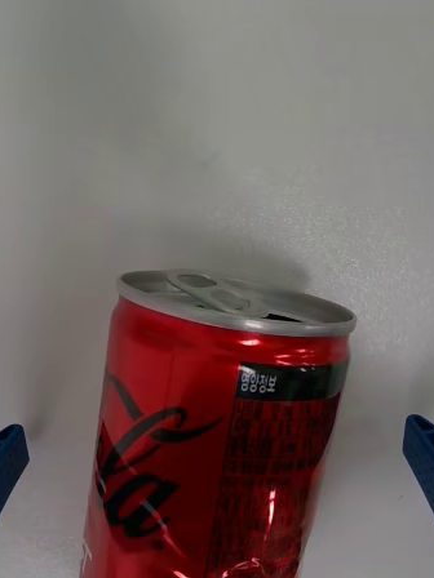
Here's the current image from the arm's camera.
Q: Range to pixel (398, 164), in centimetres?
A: 13.1 centimetres
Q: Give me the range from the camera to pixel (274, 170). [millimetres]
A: 132 millimetres
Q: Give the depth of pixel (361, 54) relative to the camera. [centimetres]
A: 12.7 centimetres
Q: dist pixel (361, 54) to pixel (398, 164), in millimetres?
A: 29 millimetres
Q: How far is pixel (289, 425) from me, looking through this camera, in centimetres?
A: 9.0 centimetres
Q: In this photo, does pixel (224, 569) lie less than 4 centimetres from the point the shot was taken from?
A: nope
